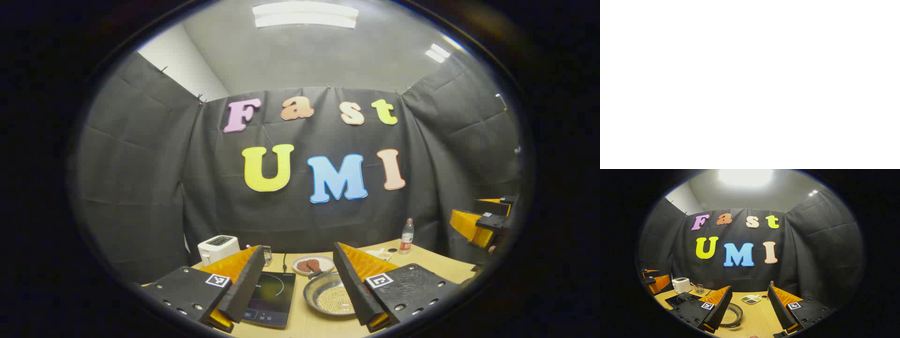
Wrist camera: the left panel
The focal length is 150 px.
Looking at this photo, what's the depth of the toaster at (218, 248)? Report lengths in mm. 506 millimeters
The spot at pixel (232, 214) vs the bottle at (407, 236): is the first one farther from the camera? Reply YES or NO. YES
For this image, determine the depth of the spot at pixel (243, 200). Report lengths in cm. 88.9 centimeters
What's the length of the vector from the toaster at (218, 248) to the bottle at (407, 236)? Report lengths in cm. 88.6 centimeters
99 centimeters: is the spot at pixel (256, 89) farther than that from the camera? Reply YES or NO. YES
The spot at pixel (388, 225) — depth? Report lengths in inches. 32.1 inches
